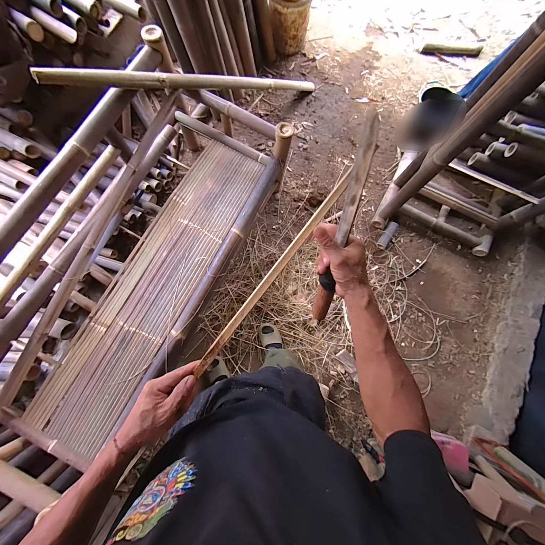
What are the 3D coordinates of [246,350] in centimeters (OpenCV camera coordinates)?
(-14.5, 43.5, 132.4)

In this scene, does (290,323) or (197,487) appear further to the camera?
(290,323)

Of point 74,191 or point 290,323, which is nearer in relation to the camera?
point 74,191

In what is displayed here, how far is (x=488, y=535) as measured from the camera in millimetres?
713

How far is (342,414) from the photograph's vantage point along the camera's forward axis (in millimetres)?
1278

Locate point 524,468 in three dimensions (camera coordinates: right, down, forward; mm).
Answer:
(1132, 882, 1063)

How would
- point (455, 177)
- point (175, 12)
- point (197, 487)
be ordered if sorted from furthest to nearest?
1. point (455, 177)
2. point (175, 12)
3. point (197, 487)

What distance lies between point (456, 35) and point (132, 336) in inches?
114.67

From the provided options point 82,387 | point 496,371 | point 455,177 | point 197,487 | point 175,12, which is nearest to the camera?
point 197,487

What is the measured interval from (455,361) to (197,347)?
146.8 centimetres

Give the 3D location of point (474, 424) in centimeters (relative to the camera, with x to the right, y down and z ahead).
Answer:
(108.2, 81.2, 126.4)

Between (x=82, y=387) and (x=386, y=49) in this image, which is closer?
(x=82, y=387)

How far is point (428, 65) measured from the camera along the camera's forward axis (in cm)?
170.3

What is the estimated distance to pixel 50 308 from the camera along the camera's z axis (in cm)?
95.5

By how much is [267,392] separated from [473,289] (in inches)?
61.22

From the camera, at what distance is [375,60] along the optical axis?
1703 mm

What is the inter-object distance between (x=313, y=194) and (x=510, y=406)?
1.593 m

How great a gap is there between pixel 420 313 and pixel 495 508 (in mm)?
867

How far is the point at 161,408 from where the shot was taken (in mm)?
338

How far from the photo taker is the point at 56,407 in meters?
0.954

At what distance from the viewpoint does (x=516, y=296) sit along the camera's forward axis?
1381 millimetres

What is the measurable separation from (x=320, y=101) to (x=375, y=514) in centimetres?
201.8

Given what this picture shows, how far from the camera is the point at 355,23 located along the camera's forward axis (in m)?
1.758
